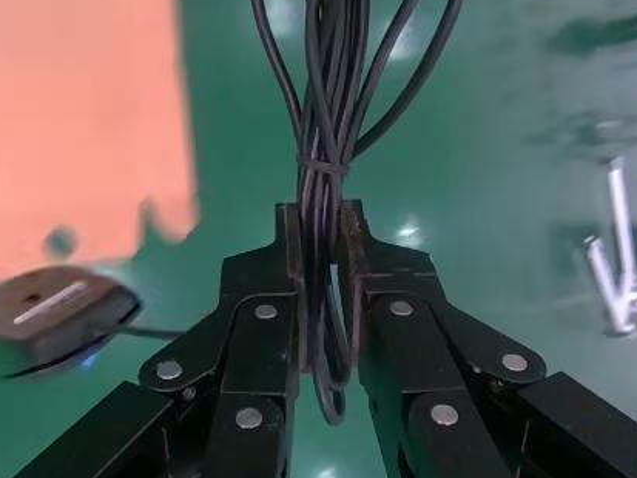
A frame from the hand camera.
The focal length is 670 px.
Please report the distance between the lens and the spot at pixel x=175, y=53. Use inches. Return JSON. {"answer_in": 22.5}
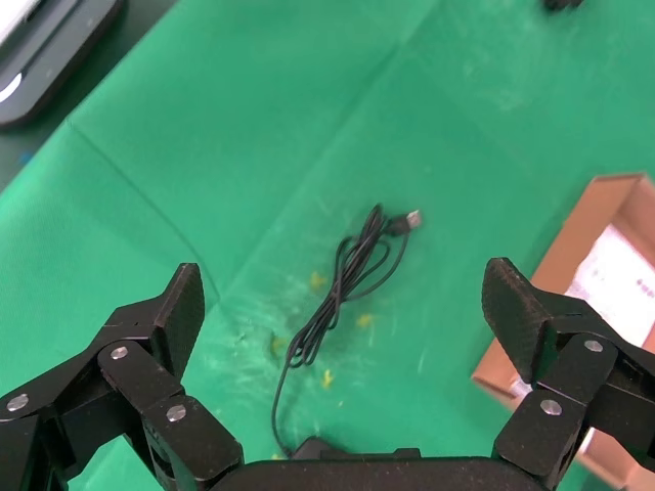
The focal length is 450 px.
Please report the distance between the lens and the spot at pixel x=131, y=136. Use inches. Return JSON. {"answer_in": 12.2}
